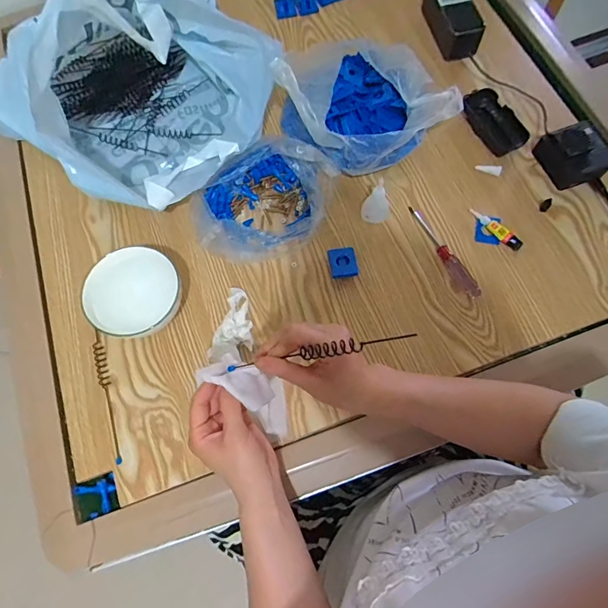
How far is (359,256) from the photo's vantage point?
565mm

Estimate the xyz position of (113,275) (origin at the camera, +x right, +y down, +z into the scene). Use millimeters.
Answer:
(-222, -33, 490)

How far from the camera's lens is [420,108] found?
55.4cm

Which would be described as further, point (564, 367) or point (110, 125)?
point (110, 125)

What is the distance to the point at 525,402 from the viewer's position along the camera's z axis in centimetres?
42.8

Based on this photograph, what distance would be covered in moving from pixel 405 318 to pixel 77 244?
46.1 cm

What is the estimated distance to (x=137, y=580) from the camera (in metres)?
1.10

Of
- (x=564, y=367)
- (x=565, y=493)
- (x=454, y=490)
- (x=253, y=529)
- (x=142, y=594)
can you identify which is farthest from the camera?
(x=142, y=594)

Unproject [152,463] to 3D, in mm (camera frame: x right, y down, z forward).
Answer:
(-175, 184, 485)

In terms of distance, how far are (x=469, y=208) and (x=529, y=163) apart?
12.3cm

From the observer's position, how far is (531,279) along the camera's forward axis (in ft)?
1.81

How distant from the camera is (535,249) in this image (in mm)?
569

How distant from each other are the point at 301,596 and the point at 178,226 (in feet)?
1.52

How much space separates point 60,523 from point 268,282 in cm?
36.6

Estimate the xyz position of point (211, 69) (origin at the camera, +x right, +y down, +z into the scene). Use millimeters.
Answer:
(-130, -333, 595)

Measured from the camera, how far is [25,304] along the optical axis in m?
0.56

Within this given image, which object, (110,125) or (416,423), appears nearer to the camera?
(416,423)

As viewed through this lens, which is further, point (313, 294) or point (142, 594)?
point (142, 594)

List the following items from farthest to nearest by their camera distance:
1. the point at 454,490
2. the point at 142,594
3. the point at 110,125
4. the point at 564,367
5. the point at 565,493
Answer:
the point at 142,594
the point at 110,125
the point at 564,367
the point at 454,490
the point at 565,493

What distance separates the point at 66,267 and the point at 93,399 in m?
0.19

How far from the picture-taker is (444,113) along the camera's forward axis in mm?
536

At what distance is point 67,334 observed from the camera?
54.2cm

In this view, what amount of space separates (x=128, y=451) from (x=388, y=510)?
30.4 cm
